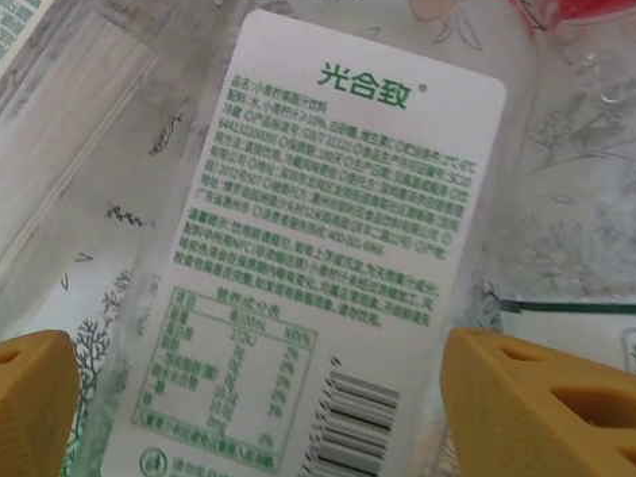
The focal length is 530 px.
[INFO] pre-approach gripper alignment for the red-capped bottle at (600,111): right by 9.2 cm and up by 2.2 cm
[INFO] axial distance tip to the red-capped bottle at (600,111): 6.5 cm
